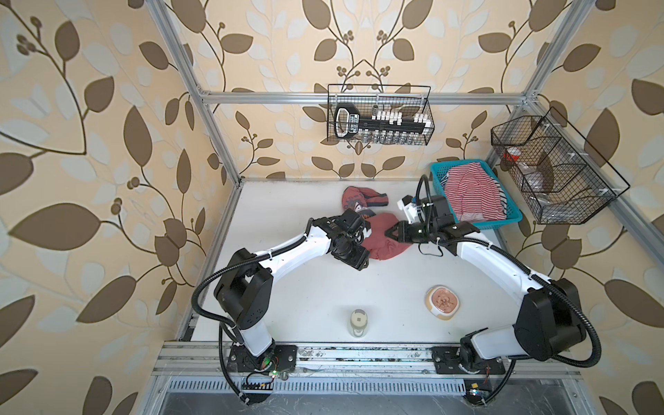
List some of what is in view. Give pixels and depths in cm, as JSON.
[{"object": "small clear jar", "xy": [358, 324], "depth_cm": 72.5}, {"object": "beige round container pink lid", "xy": [442, 302], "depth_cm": 84.0}]
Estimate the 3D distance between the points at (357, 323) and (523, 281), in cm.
43.7
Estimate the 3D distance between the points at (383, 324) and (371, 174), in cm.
68.5
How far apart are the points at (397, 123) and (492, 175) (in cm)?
56.1
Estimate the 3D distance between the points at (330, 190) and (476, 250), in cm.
77.0
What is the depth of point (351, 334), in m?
0.793
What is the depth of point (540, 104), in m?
0.892
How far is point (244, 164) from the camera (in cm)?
120.1
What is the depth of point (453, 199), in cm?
109.6
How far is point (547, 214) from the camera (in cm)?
66.5
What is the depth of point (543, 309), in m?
0.420
